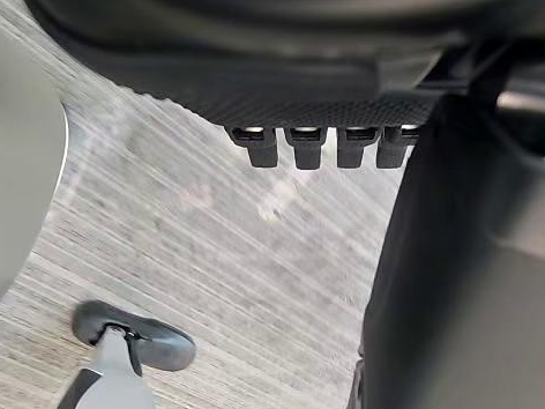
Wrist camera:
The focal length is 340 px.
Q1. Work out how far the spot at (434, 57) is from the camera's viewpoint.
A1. 51 mm.

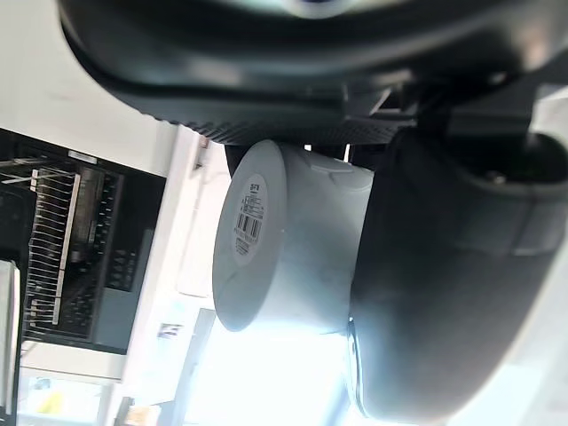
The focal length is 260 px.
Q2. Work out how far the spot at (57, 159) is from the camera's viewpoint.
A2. 650 mm.

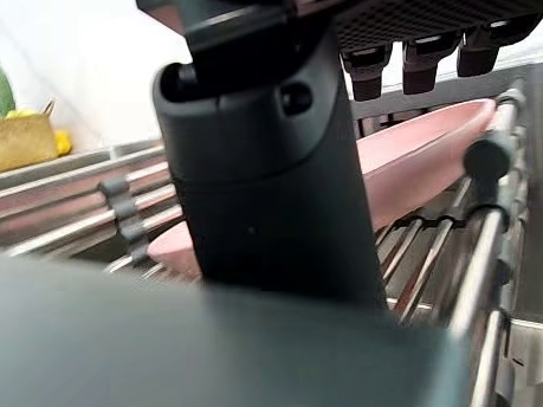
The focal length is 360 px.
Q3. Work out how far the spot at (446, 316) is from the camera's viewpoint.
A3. 80 mm.

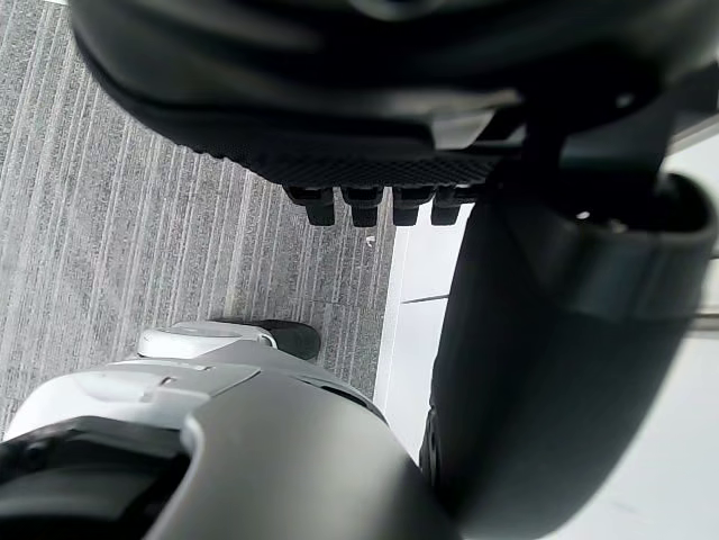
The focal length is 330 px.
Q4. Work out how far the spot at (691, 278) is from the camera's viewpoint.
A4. 43 mm.

